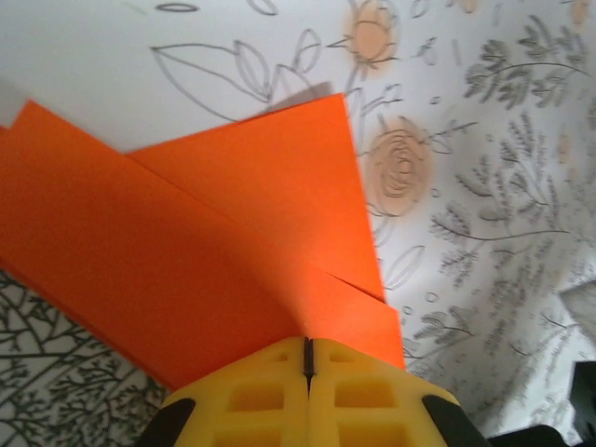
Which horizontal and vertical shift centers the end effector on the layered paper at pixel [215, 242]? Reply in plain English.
The move is 2.0cm left and 3.4cm up.
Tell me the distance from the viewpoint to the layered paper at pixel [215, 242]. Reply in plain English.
Close to 7.9cm.
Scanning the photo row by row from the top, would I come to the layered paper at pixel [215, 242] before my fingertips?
Yes.
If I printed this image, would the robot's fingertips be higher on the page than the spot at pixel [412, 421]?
Yes.
